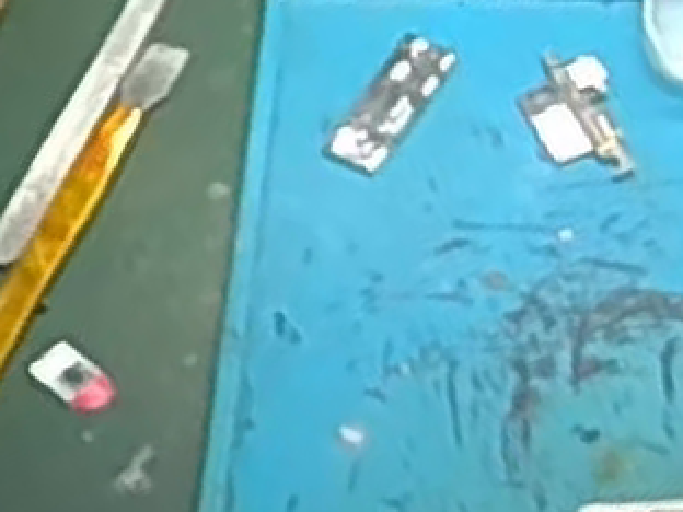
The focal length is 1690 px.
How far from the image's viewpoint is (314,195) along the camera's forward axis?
0.42m

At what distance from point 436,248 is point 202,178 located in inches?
2.48

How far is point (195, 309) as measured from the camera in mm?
408

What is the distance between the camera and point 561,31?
0.44m

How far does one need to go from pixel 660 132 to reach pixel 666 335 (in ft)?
0.19

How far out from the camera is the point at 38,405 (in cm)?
39.9

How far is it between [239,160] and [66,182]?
43 mm

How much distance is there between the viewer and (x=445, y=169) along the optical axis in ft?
1.39

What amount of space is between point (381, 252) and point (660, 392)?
0.08 meters

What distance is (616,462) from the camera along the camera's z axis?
377mm

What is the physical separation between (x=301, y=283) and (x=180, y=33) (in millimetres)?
88

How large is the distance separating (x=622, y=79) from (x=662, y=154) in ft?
0.08

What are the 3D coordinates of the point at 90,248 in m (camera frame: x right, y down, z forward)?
(-0.060, -0.002, 0.420)

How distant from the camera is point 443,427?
0.39 m

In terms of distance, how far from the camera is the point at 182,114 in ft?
1.45

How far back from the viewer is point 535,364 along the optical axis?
0.39 m

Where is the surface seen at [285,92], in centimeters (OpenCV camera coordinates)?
(-1.4, -4.2, 44.1)

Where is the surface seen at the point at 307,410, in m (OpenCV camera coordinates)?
(-0.007, 0.035, 0.390)
